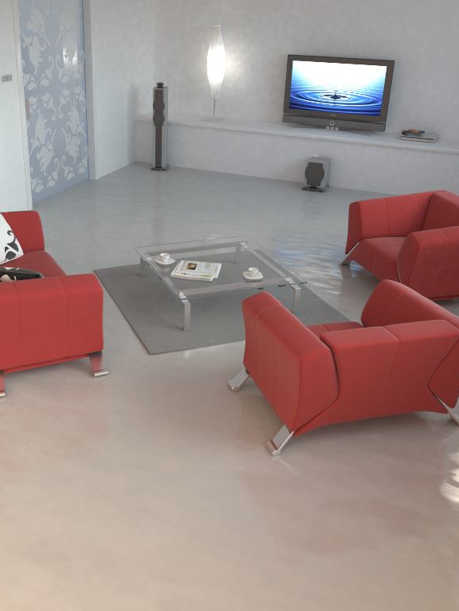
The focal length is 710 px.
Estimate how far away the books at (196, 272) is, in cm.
581.3
